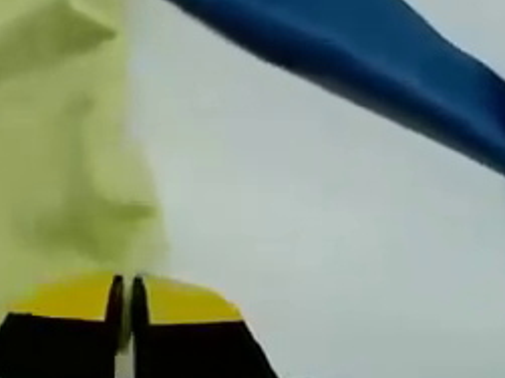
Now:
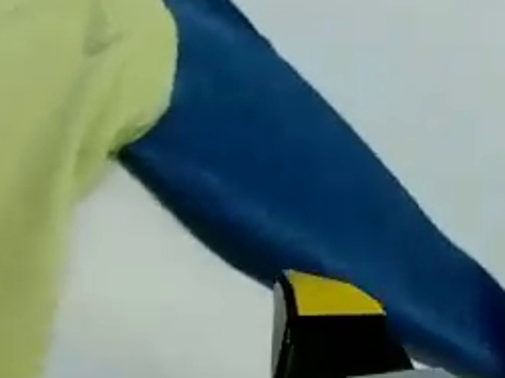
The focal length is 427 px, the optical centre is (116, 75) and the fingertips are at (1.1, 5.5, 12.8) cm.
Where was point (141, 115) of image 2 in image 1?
out of view
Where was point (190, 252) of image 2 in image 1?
[234, 59]
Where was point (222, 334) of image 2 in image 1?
[287, 136]
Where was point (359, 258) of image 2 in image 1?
[383, 53]
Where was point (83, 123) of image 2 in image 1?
out of view
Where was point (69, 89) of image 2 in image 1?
out of view
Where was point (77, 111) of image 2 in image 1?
out of view
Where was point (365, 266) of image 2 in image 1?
[390, 60]
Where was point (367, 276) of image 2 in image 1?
[394, 68]
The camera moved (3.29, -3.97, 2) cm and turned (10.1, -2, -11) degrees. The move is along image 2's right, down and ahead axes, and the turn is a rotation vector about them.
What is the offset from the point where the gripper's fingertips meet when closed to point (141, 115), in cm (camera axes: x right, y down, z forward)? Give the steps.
Same point in image 1: out of view, so can't triangulate
Estimated depth ≈ 23.5 cm
Right of the camera = (x - centre x) · depth / focal length = (141 - 116) · 23.5 / 427 = 1.4 cm
Down from the camera = (y - centre y) · depth / focal length = (115 - 75) · 23.5 / 427 = 2.2 cm
Offset = (right, down, depth) - fingertips = (1.4, 2.2, 23.5) - (1.1, 5.5, 12.8) = (0.3, -3.3, 10.7) cm
Between the fingers? no
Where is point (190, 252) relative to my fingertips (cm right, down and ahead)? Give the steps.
Same point in image 1: (234, 59)
Lens distortion: too large to triangulate
Estimated depth ≈ 18.4 cm
Right of the camera ≈ 3.4 cm
Down from the camera ≈ 8.2 cm
Offset = (right, down, depth) - fingertips = (3.4, 8.2, 18.4) - (1.1, 5.5, 12.8) = (2.3, 2.7, 5.6) cm
Between the fingers? no
